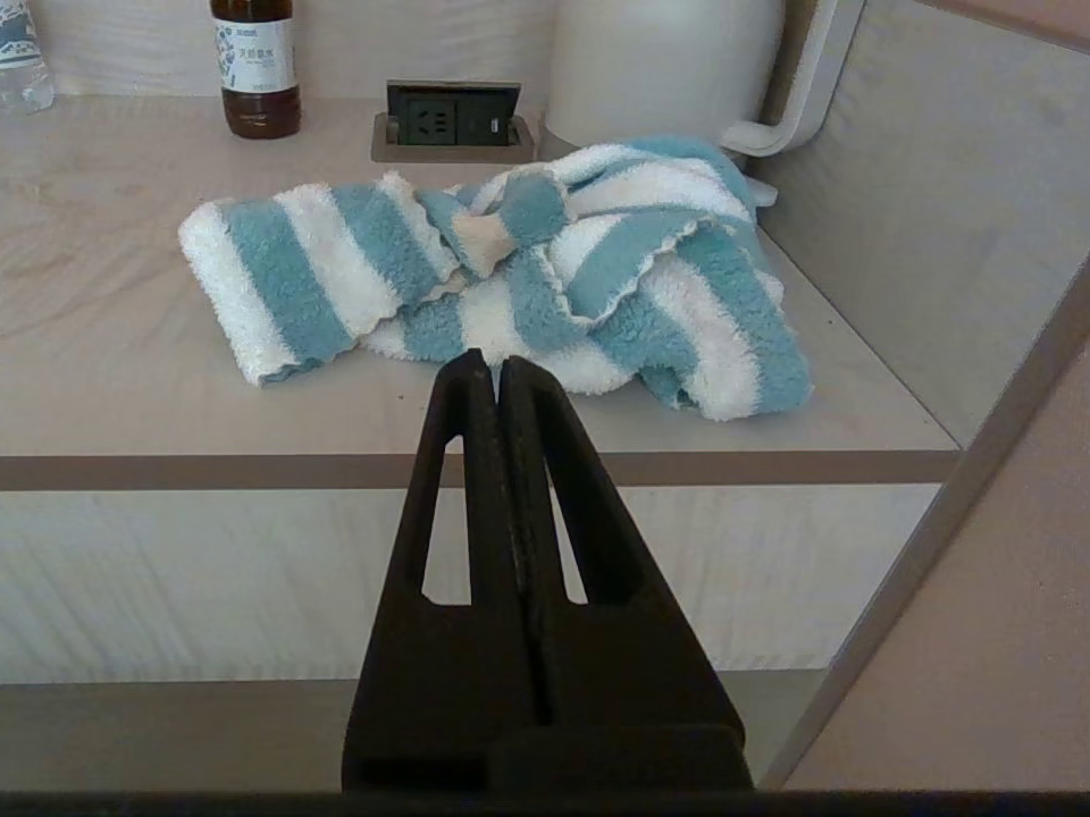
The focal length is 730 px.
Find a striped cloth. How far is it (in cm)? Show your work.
Location: (579, 264)
Opposite edges: (230, 339), (767, 269)
Size in the image = √((767 − 230)² + (339 − 269)²) = 542 px
Real size ≈ 26.8 cm
Depth = focal length × real size / size in the image = 730 × 26.8 / 542 = 36.1 cm
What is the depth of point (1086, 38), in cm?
29.3
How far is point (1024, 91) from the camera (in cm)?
31.0
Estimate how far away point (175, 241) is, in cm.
50.2
